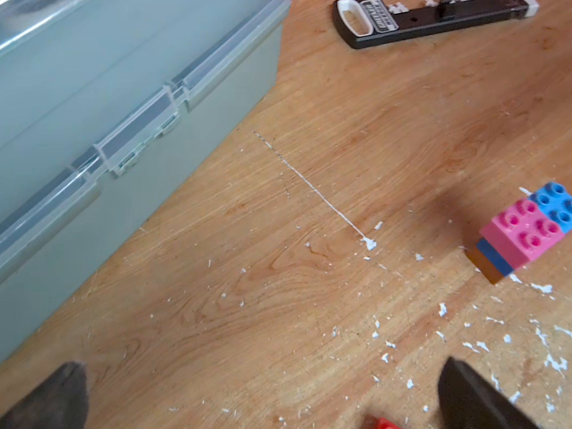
Operator: left/right distance from the fingertips to the pink brick @ (521,231)
No need to be exact. Use a full sentence.
Robot: The lateral move that lines the hand up with the pink brick @ (521,231) is 17 cm to the right.
Operator: Camera distance of the pink brick @ (521,231)? No need to be exact. Use a full sentence.
Robot: The distance from the camera to the pink brick @ (521,231) comes out to 23 cm.
